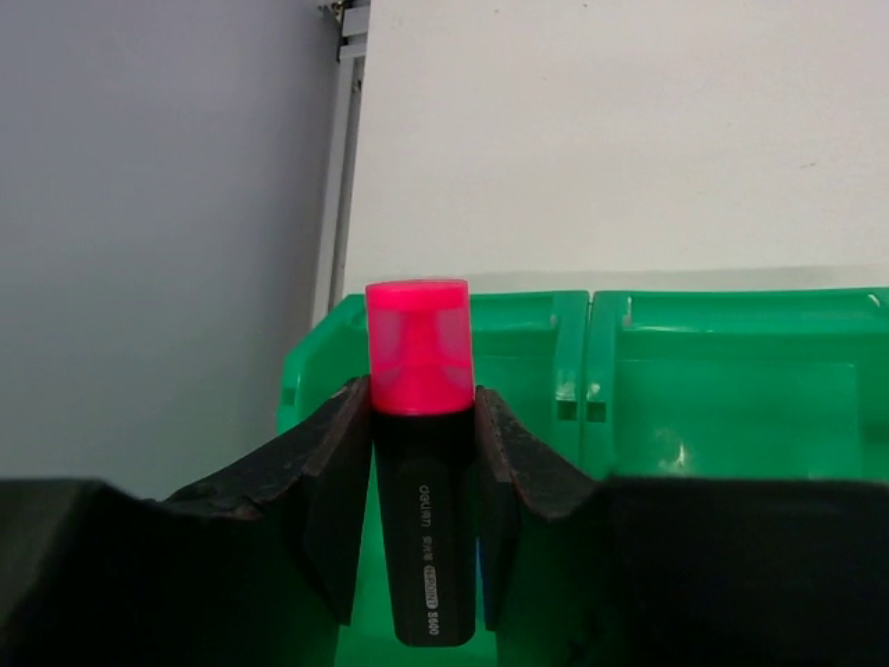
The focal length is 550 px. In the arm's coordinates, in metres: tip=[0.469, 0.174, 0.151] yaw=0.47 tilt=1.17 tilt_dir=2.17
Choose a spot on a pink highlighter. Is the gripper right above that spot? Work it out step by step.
Pink highlighter: pixel (418, 364)
Going straight down, the gripper lands at: (422, 399)
Offset right in the image ≈ 0.005 m
Offset up in the image ≈ 0.005 m
Image right, in the arm's axes = (cos(yaw), sin(yaw)) = (cos(0.47), sin(0.47)) = (0.892, 0.453)
Image up, in the arm's axes = (-sin(yaw), cos(yaw)) = (-0.453, 0.892)
Move = offset right × image right + offset up × image up = 0.005 × (0.892, 0.453) + 0.005 × (-0.453, 0.892) = (0.002, 0.007) m
Goal = tip + move = (0.469, 0.174) + (0.002, 0.007) = (0.471, 0.181) m
Length of the move = √(0.002² + 0.007²) = 0.007 m
Lined up (within 0.02 m)? 0.007 < 0.02, so yes
